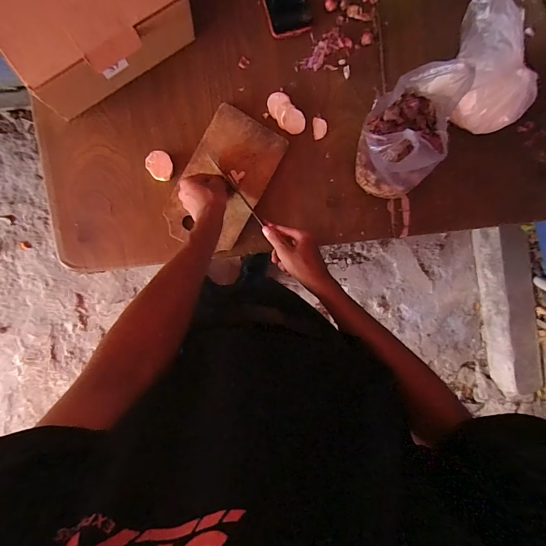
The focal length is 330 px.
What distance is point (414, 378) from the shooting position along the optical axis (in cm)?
37.9

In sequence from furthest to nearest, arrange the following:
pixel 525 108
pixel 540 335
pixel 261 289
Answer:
pixel 540 335
pixel 261 289
pixel 525 108

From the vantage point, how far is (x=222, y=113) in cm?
58.4

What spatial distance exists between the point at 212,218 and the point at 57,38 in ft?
1.065

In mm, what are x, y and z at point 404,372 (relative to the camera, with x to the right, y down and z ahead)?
(152, 116, 387)

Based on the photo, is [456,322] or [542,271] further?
[456,322]

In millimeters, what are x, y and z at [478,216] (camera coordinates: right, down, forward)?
(414, -113, 671)

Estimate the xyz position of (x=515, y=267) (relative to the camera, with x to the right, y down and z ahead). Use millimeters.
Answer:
(1008, -23, 1384)

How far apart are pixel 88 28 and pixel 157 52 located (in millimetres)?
101

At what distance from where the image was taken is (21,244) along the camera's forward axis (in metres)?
1.258

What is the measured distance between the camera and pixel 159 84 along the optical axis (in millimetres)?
576

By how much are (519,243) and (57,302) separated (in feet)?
6.108

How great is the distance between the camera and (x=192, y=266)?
1.326 ft

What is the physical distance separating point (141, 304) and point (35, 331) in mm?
1267

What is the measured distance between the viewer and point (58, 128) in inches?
21.97

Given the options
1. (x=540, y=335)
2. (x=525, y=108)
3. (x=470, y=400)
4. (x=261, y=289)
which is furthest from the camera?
(x=470, y=400)

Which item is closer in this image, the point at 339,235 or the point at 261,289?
the point at 339,235

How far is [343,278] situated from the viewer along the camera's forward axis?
4.891 feet

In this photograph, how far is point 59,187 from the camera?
0.567 metres

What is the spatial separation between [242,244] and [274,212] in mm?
87

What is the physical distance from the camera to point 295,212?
63.4 cm

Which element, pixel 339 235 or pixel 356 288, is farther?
pixel 356 288

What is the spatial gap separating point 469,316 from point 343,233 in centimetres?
122.8
